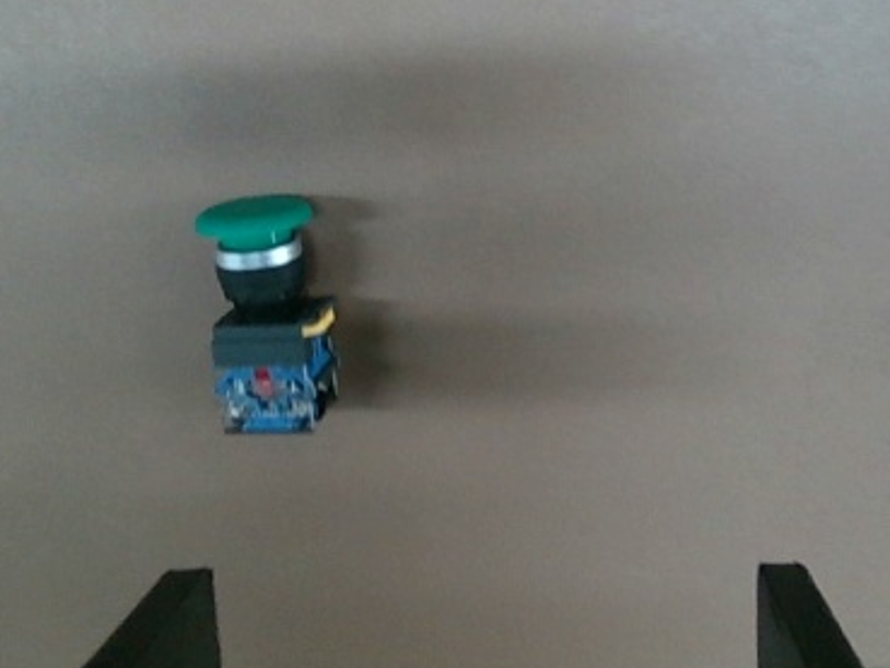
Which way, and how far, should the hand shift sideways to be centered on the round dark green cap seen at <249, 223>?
My estimate is 0.085 meters to the left.
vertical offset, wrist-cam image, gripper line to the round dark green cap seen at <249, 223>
About 0.050 meters up.
